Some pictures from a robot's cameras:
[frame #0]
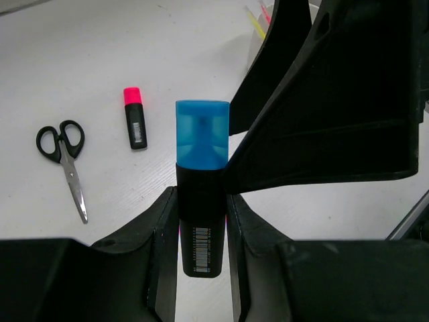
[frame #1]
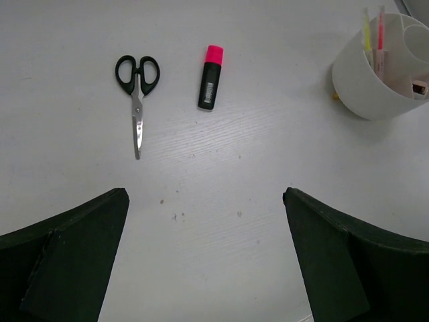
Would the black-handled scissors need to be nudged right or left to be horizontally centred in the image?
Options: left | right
right
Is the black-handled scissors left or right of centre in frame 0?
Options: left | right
left
